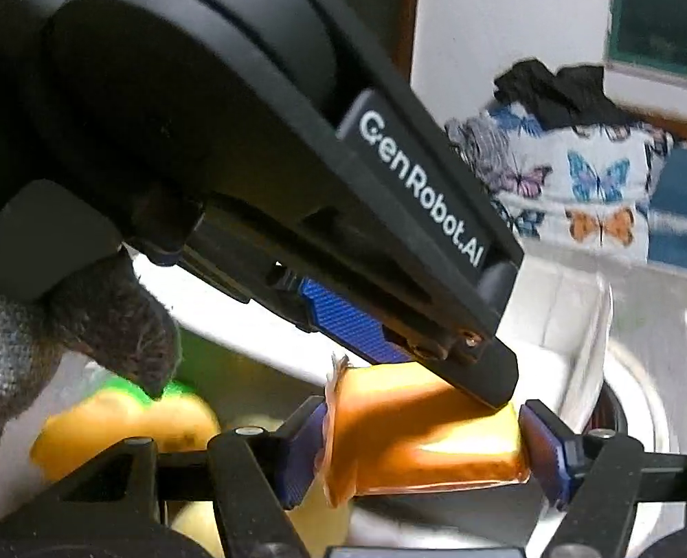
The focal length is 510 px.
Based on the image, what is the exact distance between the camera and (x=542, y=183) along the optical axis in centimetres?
152.9

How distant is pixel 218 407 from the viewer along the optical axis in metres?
0.28

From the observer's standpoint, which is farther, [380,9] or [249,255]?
[380,9]

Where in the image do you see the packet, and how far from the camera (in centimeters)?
[432,435], 12.9 centimeters

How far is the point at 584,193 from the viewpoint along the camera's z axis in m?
1.47

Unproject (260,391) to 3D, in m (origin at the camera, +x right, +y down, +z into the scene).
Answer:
(-0.043, 0.056, 0.251)

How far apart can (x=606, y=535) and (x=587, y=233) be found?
155.7cm

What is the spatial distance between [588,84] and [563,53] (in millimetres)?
269

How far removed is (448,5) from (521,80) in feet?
1.64

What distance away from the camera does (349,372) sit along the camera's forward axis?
15.2 centimetres

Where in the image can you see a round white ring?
[638,407]

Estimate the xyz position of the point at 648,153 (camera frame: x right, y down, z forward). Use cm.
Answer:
(97.5, -41.8, 141.2)

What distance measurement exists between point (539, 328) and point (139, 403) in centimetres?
27.9

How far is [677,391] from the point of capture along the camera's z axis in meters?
0.31

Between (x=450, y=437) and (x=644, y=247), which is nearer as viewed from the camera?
(x=450, y=437)

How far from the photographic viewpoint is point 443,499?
0.719ft

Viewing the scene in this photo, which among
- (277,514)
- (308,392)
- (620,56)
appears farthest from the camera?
(620,56)

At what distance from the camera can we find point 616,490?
0.07m

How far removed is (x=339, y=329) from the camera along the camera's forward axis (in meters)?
0.16
